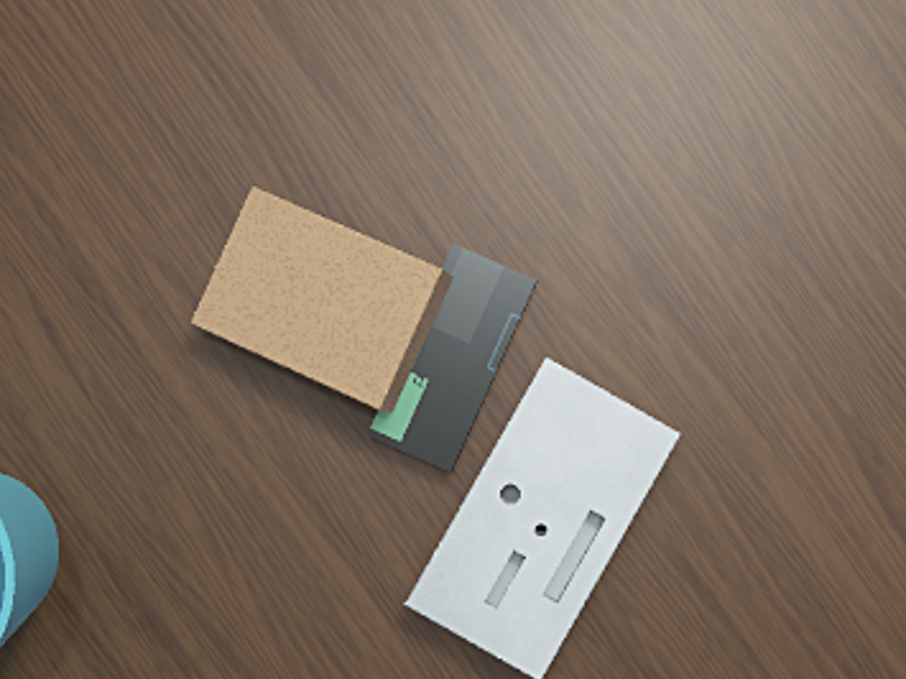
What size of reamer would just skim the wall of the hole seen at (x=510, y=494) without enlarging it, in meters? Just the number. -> 0.007
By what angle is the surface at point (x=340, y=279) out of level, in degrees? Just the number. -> 8
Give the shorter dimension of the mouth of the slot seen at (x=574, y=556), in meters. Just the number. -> 0.007
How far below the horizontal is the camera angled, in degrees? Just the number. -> 86
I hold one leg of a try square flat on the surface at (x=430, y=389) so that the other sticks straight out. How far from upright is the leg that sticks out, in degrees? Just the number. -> 0
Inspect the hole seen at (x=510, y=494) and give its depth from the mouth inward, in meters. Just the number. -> 0.011
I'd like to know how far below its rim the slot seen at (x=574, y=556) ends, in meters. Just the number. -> 0.009
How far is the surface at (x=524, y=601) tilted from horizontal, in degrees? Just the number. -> 1
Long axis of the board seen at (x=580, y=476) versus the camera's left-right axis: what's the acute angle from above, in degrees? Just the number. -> 60
